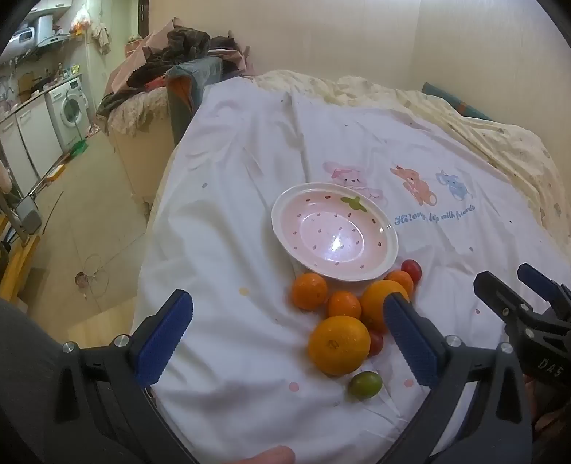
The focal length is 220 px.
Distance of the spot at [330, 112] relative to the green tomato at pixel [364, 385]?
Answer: 78.5 centimeters
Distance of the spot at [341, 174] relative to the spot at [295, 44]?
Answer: 139.7 centimeters
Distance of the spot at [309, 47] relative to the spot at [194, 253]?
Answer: 167.1 centimeters
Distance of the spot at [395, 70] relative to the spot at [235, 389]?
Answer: 210.4 centimeters
